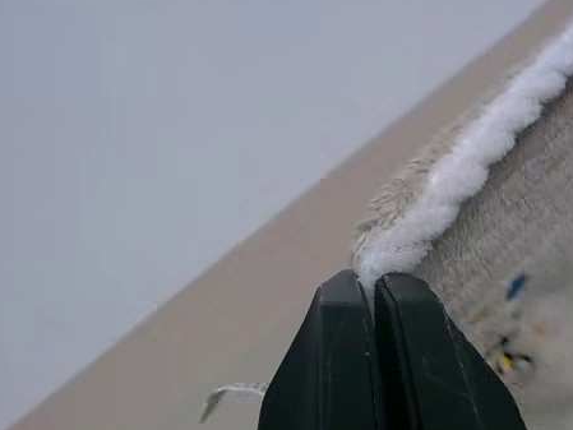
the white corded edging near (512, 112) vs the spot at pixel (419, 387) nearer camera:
spot at pixel (419, 387)
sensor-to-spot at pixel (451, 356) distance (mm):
67
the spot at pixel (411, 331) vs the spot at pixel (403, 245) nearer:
spot at pixel (411, 331)
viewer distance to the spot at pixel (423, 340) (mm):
69
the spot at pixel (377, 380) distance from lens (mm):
73
